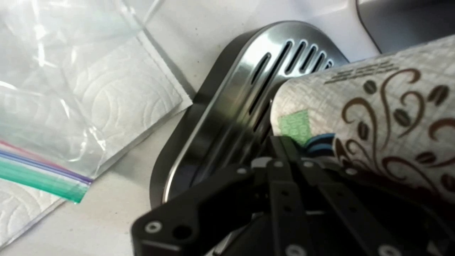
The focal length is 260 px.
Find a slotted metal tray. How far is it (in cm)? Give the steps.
Position in the image: (285, 51)
Edge pixels: (150, 196), (313, 26)
Span in pixels = √((313 - 150)² + (196 - 26)²) = 236 px
Physical span ≈ 17.1 cm
Depth = focal length · physical span / span in pixels = 260 · 17.1 / 236 = 18.8 cm
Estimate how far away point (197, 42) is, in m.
0.195
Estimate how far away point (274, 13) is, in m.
0.224
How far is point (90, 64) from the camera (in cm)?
16.1
